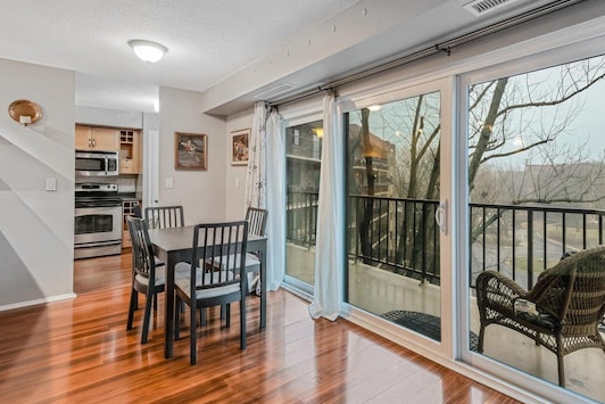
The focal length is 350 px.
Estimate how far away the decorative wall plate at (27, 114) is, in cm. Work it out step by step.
Edge pixels: (8, 112), (43, 112)
Actual size ≈ 35.7 cm
Size in the image = 43 - 8 = 35 px
Depth = focal length × actual size / size in the image = 350 × 35.7 / 35 = 357.0 cm
